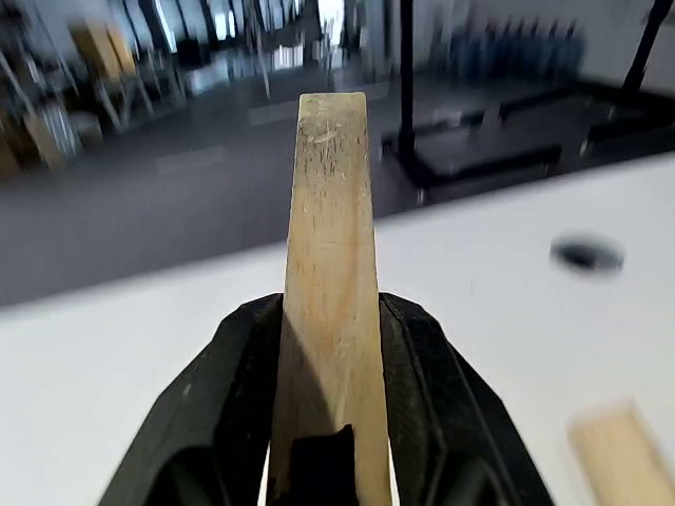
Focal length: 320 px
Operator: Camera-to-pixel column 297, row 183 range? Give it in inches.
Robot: Around 4.6 inches.
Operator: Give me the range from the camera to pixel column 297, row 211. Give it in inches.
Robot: It's 4.4 inches away.
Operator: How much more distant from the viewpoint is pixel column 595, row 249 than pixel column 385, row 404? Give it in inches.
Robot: The gap is 11.5 inches.
